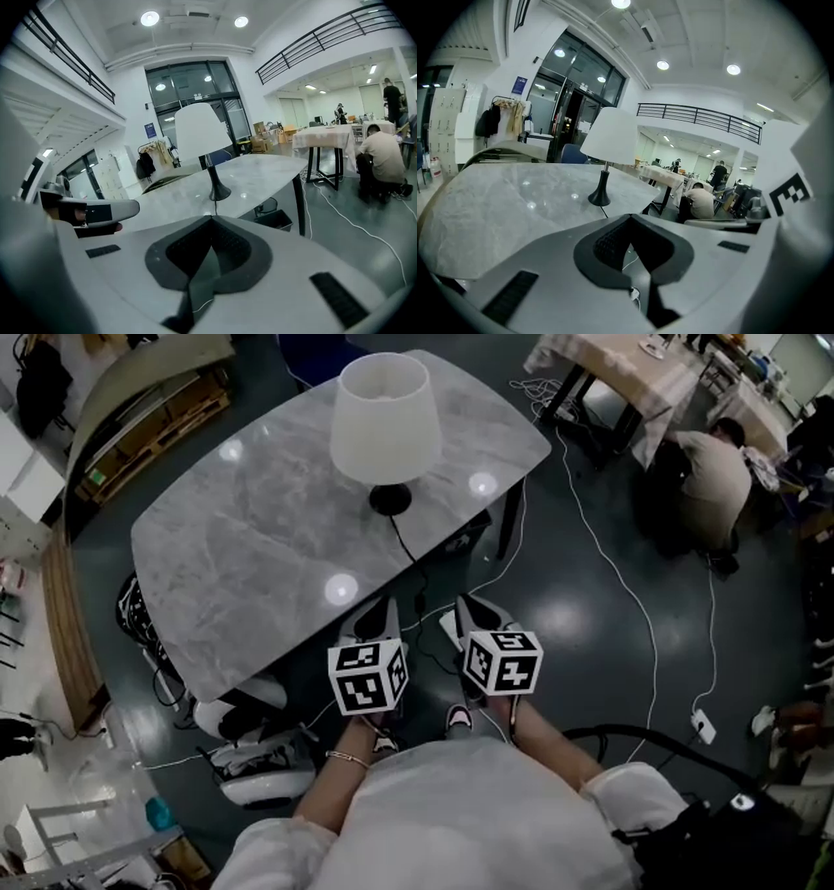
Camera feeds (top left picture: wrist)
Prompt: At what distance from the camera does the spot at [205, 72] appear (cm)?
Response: 352.1 cm.

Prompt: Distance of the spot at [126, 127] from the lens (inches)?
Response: 109.9 in.

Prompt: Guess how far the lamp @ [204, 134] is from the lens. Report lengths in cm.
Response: 31.5 cm.

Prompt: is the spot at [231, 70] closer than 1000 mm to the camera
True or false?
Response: False.

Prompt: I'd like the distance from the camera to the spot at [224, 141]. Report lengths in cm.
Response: 33.2 cm.

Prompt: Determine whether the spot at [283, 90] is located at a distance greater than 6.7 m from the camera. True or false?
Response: False.

